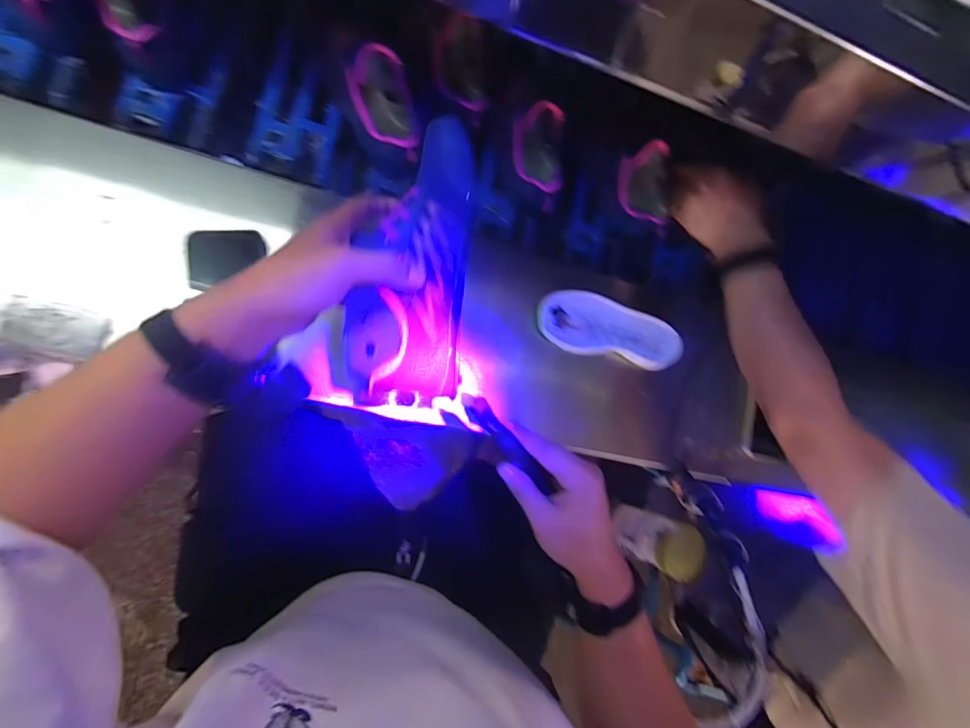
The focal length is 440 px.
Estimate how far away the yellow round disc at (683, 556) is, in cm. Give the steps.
Edges: (680, 522), (680, 583)
Physical span ≈ 8.6 cm
Span in the image = 583 − 522 = 61 px
Distance from the camera = focal length × physical span / span in the image = 440 × 8.6 / 61 = 62.0 cm
